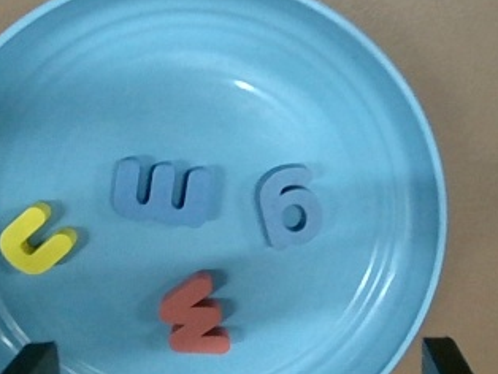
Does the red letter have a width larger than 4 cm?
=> No
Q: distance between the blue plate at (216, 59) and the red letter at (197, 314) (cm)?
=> It comes to 10 cm.
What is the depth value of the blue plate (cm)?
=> Looks like 24 cm.
